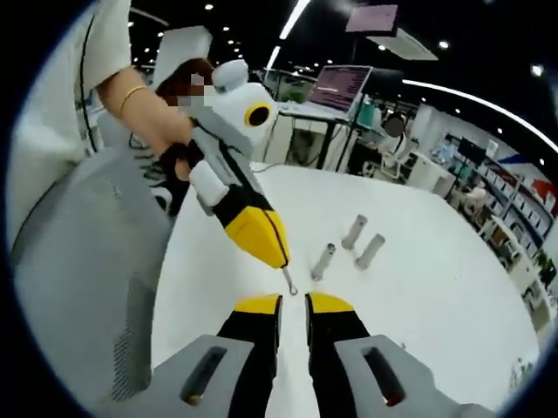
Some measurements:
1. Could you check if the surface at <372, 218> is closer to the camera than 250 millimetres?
Nope.
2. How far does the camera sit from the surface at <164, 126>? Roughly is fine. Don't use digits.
One hundred forty-eight millimetres.
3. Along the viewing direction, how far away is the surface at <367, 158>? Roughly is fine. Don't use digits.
Two thousand one hundred sixty-nine millimetres.
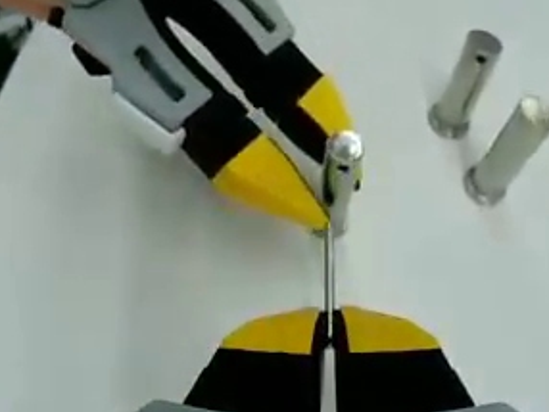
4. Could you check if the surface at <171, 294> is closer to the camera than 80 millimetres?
Nope.
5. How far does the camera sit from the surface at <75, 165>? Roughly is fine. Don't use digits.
Two hundred eight millimetres.
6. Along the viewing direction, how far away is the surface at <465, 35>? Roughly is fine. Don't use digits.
Two hundred sixty-four millimetres.
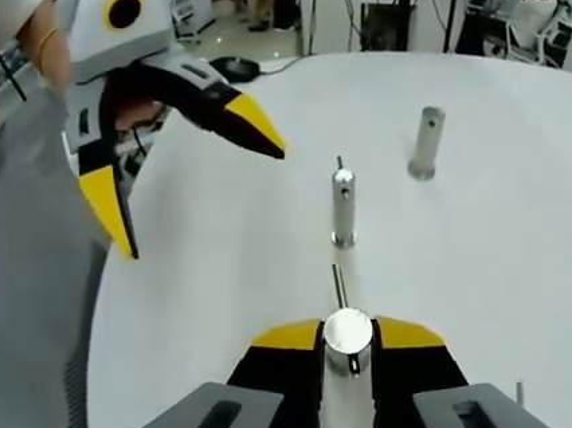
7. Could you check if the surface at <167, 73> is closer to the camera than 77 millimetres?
Nope.
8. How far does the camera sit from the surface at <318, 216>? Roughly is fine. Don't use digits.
Two hundred twenty-three millimetres.
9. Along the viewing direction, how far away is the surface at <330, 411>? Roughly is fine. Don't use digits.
One hundred thirty-three millimetres.
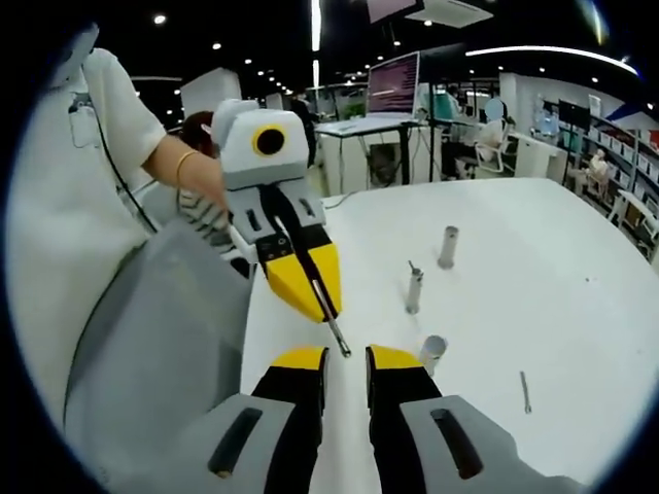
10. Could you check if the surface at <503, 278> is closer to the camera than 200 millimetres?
Nope.
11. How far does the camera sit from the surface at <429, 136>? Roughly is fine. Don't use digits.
One thousand seven hundred twenty millimetres.
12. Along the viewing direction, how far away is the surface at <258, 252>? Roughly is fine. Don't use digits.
One hundred thirty-nine millimetres.
